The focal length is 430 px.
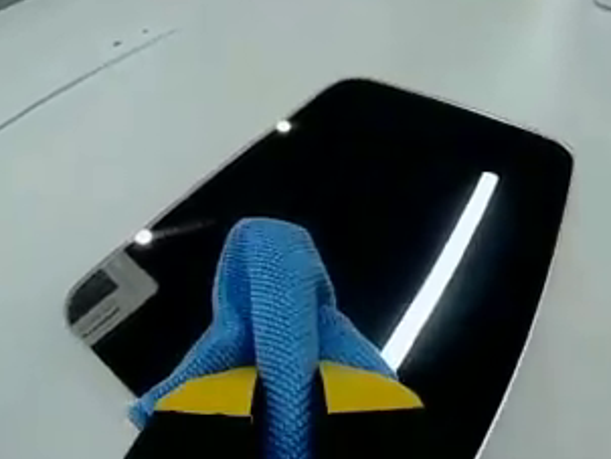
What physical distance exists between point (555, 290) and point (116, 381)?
17.5 cm

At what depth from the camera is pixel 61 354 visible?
0.144 metres

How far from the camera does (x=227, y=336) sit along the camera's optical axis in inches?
4.89

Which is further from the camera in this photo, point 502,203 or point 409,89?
point 409,89

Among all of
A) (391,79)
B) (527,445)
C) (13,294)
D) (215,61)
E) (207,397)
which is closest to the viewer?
(207,397)

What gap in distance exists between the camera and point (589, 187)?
196 millimetres

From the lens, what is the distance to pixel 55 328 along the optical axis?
0.152m

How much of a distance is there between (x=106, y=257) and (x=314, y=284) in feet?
0.319

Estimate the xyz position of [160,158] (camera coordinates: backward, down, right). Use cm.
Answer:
(-22.8, -3.9, -8.1)

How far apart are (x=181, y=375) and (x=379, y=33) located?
0.327 m

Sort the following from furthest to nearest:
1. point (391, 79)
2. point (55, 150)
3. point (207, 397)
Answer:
point (391, 79) > point (55, 150) > point (207, 397)

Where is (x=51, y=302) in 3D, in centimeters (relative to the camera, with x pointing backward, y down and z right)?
(-16.1, 3.5, -11.0)

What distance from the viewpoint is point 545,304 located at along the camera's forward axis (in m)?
0.152

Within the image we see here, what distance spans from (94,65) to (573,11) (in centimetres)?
56.3

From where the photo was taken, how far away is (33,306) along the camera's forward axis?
6.29 inches

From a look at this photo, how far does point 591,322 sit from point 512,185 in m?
0.080

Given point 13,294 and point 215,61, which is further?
point 215,61

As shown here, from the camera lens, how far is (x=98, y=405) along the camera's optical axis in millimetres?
131

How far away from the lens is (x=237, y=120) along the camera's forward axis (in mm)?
252

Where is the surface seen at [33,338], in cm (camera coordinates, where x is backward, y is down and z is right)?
(-14.9, 4.9, -11.2)

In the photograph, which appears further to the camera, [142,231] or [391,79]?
[391,79]

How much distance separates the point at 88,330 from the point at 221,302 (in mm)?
58

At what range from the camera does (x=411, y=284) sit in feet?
0.525
